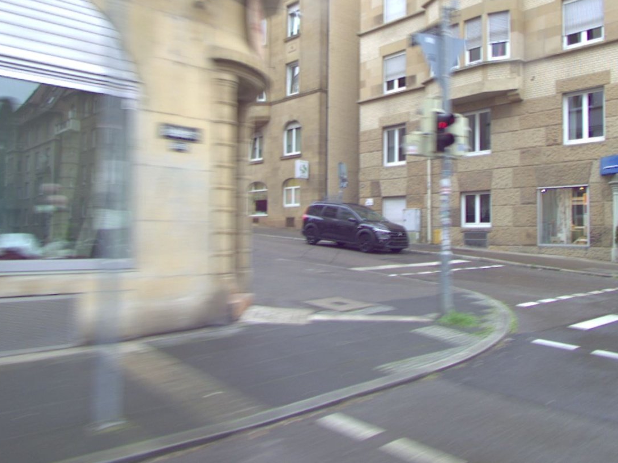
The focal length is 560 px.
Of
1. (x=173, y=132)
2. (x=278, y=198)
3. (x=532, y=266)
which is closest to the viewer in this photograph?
(x=173, y=132)

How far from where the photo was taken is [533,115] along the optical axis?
20656mm

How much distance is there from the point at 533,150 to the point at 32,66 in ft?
61.5

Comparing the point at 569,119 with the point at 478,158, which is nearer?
the point at 569,119

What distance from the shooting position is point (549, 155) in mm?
20220

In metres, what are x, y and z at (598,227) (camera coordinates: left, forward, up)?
(-9.63, 19.01, 0.15)

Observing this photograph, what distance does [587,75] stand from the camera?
19.2 meters

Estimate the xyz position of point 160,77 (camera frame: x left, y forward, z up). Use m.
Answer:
(1.72, 6.40, 1.71)

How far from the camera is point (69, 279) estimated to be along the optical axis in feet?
18.7

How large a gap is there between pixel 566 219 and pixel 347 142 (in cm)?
1333

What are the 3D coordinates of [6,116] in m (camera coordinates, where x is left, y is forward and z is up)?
(3.15, 5.74, 1.15)

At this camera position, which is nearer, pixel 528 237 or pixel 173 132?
pixel 173 132

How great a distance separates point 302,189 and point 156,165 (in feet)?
78.8

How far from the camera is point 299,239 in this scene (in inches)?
971

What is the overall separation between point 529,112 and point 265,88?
15.5 meters

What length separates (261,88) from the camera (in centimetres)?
776

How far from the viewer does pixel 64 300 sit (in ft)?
18.8

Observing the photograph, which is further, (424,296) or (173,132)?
(424,296)

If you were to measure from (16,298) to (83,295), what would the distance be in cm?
64

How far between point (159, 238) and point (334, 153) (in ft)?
79.5

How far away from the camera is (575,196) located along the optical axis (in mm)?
20137

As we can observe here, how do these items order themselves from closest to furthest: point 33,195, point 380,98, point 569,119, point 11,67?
1. point 11,67
2. point 33,195
3. point 569,119
4. point 380,98

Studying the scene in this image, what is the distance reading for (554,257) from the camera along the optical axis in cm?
1870
